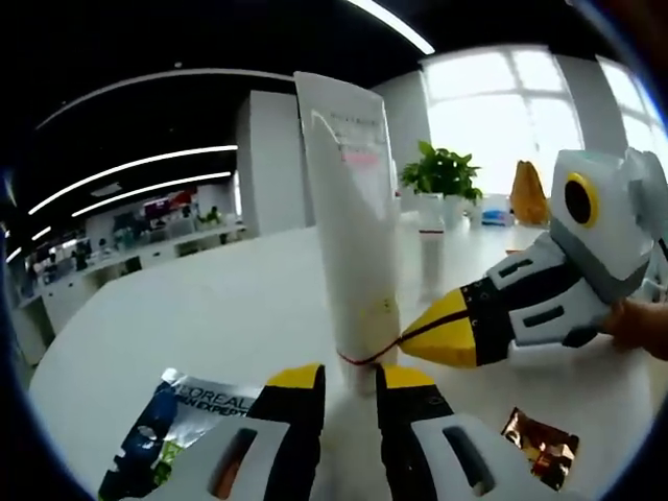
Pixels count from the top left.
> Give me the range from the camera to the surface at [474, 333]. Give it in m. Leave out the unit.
0.097
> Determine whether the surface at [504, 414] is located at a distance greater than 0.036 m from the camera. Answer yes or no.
Yes
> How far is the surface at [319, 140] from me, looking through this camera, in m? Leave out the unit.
0.085
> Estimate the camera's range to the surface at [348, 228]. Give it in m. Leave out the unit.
0.097
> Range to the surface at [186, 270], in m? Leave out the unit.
0.496
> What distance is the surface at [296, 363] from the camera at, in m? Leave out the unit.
0.163
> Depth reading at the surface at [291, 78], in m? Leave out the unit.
1.998
